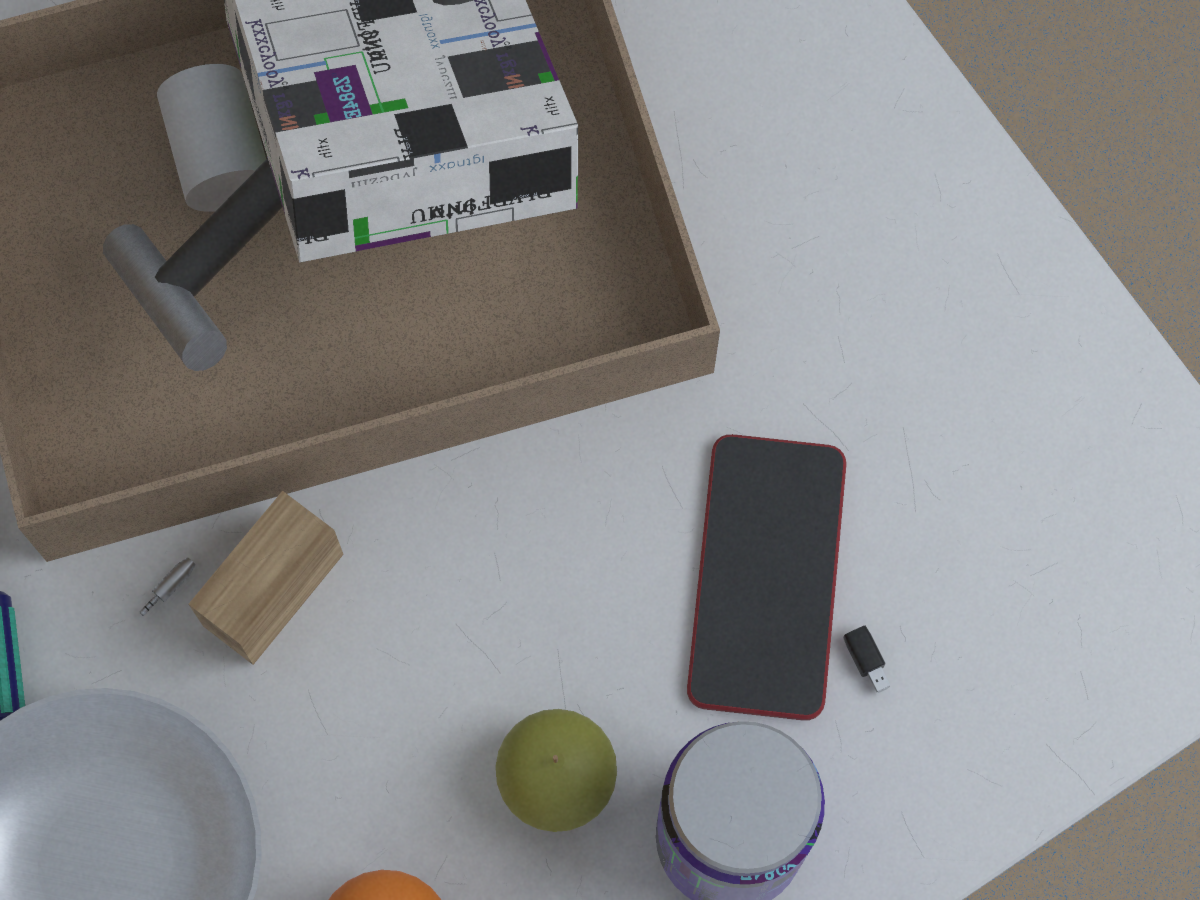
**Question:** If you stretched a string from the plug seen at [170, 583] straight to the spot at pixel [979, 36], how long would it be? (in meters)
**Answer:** approximately 1.26 m

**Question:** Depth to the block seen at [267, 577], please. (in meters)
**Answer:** approximately 1.38 m

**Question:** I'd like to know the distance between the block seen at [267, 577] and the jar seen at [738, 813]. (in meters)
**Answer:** approximately 0.30 m

